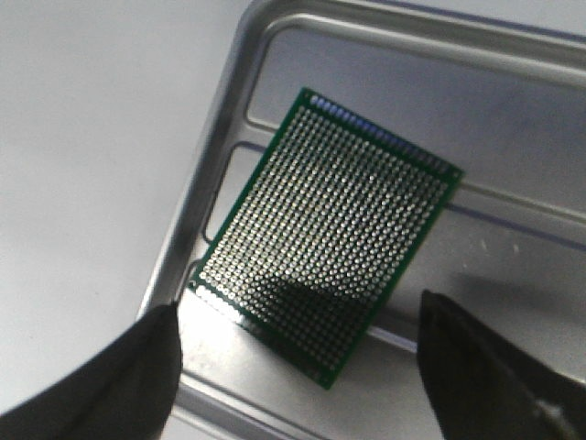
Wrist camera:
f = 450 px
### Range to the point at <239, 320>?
15.5 cm.

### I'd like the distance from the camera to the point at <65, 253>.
17.8 cm.

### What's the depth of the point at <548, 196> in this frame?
13.7 cm.

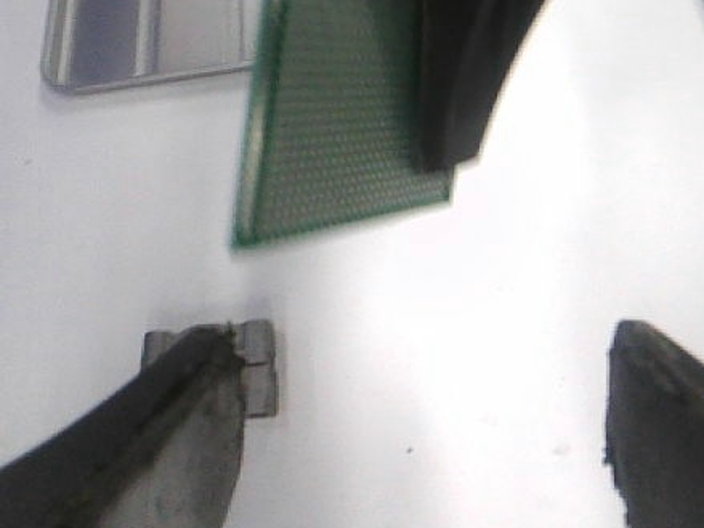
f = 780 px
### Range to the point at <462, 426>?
30.4 cm.

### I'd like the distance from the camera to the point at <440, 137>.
18.9 cm.

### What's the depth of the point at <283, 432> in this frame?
31.6 cm.

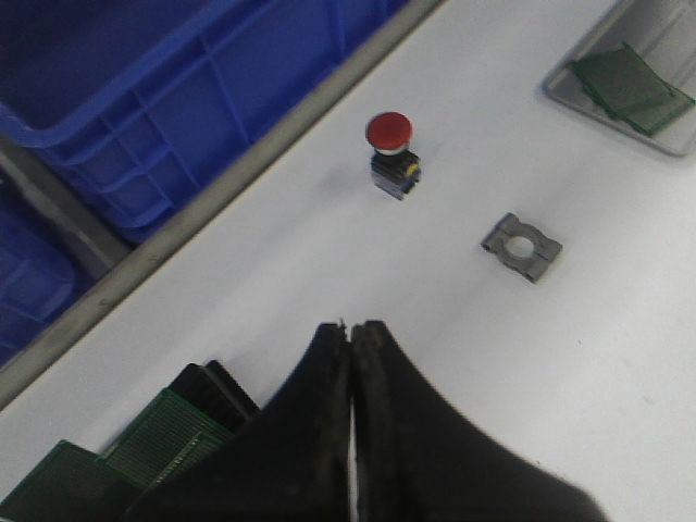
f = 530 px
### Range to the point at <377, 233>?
47.9 cm.

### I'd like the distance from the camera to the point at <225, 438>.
35.8 cm.

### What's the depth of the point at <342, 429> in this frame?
9.2 cm.

